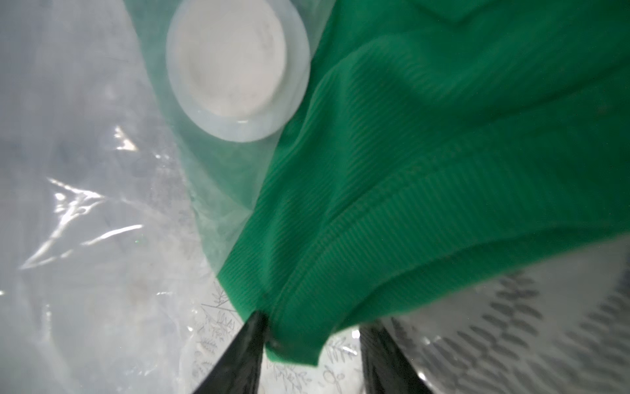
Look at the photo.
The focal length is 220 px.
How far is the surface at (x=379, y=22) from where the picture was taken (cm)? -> 7.2 centimetres
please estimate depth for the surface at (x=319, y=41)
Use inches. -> 3.1 inches
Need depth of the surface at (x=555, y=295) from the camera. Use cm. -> 6.4 centimetres
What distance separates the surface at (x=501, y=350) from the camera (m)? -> 0.073 metres
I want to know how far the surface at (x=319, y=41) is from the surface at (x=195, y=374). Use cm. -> 25.8 centimetres
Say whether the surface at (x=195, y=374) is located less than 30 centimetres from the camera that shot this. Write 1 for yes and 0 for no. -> 1
